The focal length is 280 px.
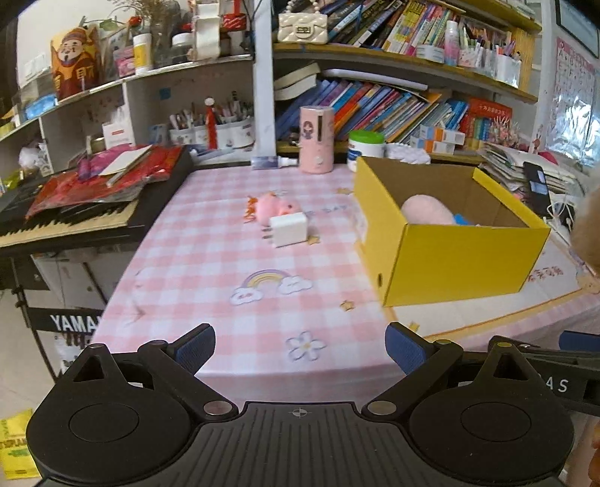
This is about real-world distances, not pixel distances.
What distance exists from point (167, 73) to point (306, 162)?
0.654m

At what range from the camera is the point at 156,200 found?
0.513 meters

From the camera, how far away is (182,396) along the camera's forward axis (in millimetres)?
63

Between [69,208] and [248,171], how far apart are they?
17.72 inches

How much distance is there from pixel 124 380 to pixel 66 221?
0.619 metres

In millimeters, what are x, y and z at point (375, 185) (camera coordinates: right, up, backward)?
(94, 94, -340)

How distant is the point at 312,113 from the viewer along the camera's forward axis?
57.3cm

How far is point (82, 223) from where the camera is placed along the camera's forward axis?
1.547 ft

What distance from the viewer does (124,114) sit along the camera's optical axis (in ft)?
2.162

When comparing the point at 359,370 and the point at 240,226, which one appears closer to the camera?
the point at 359,370

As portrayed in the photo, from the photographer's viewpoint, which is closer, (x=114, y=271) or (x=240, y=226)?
(x=240, y=226)

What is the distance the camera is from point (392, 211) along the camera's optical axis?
0.288m

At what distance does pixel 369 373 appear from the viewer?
0.878 ft

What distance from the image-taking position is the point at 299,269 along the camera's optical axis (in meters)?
0.382

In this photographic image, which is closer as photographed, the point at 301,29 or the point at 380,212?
the point at 380,212

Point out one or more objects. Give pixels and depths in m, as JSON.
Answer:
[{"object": "white charger plug", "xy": [288, 234], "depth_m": 0.412}, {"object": "pink checked tablecloth", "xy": [210, 270], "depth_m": 0.380}, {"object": "pink plush toy", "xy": [426, 214], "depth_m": 0.385}, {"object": "small pink plush", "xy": [276, 204], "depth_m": 0.441}]

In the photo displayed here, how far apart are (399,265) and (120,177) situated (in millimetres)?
608

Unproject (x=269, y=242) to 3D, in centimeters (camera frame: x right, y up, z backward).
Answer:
(-5.0, 2.4, -43.1)
